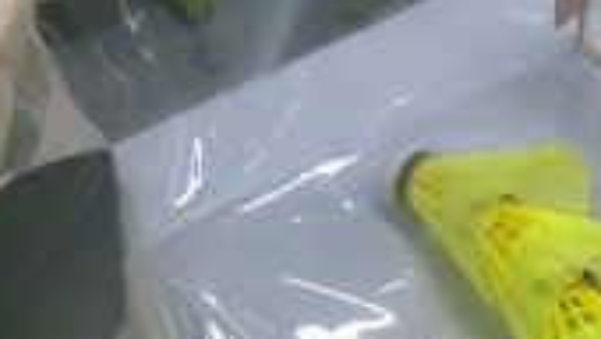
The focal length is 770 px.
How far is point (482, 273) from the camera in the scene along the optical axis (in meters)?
0.27

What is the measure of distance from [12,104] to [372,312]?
186mm

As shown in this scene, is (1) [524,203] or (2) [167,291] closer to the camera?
(1) [524,203]

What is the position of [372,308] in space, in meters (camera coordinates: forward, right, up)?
(0.296, 0.028, -0.053)

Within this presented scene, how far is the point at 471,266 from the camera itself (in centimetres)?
27.4

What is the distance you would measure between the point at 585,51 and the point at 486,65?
4.8 centimetres

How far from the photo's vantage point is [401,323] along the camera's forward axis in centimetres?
29.0

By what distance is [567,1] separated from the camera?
34.9 cm

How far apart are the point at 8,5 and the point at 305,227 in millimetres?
203

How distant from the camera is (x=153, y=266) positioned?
0.33 meters

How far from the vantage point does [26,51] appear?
14.4 cm

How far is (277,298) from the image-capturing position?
30.7 centimetres

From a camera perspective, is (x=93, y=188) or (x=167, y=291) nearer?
(x=93, y=188)

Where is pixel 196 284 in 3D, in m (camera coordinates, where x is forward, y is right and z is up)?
(0.317, -0.041, -0.046)

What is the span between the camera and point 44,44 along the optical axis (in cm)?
15.4

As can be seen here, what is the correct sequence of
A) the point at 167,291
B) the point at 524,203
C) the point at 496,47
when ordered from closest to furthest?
the point at 524,203 < the point at 167,291 < the point at 496,47

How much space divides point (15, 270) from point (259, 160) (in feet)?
0.93

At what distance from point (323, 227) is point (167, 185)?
0.08 meters

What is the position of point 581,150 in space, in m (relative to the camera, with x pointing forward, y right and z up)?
(0.327, 0.123, 0.008)

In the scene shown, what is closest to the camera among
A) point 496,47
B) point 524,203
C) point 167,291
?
point 524,203

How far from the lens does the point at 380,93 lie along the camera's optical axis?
1.212 feet

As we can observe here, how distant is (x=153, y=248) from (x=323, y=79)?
11.7cm
